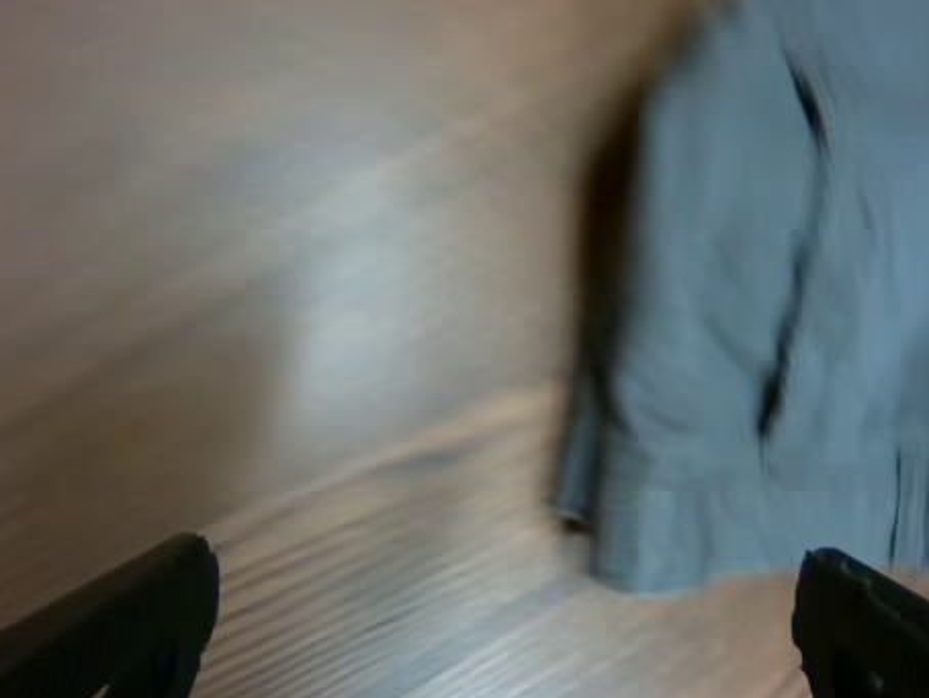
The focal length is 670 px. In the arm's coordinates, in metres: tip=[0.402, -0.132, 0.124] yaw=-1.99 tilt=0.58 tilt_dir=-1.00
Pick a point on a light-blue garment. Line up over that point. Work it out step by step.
Light-blue garment: at (878, 240)
Spot straight below the gripper: (367, 445)
Offset right in the picture ≈ 0.195 m
Offset up in the picture ≈ 0.078 m
Picture right, in the arm's axes = (cos(yaw), sin(yaw)) = (cos(-1.99), sin(-1.99)) = (-0.407, -0.913)
Picture up, in the arm's axes = (-sin(yaw), cos(yaw)) = (0.913, -0.407)
Move = offset right × picture right + offset up × picture up = 0.195 × (-0.407, -0.913) + 0.078 × (0.913, -0.407) = (-0.008, -0.210) m
Target = tip + move = (0.402, -0.132) + (-0.008, -0.210) = (0.394, -0.342) m
Length of the move = √((-0.008)² + (-0.210)²) = 0.210 m
Lined up before moving (within 0.02 m)? 0.210 ≥ 0.02, so no
